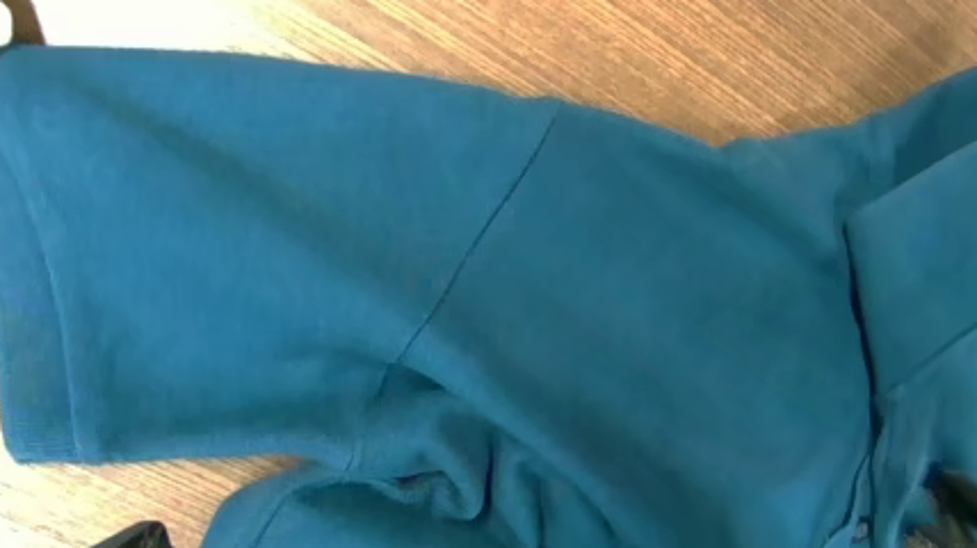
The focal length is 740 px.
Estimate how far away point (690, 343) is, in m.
0.299
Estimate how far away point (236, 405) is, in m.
0.250
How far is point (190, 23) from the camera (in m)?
0.255
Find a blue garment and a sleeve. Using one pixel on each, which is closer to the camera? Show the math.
Blue garment: at (619, 350), depth ≈ 29.1 cm
Sleeve: at (229, 204), depth ≈ 24.4 cm
Comparison: 24.4 < 29.1
Closer to the camera: sleeve
